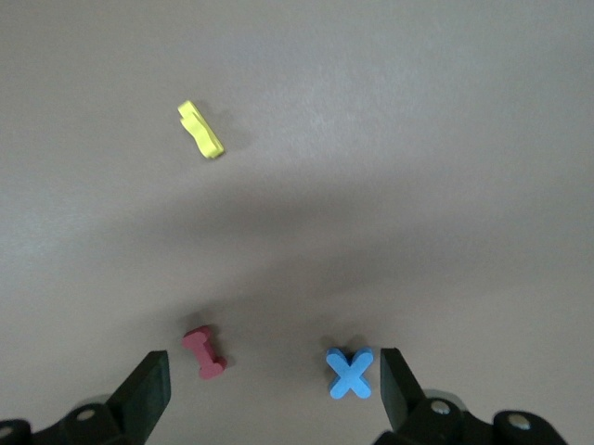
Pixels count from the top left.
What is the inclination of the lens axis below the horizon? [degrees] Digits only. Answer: 80
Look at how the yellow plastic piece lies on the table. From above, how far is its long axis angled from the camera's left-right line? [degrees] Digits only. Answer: 55
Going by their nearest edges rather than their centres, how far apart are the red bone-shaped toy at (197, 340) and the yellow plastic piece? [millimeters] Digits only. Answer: 104
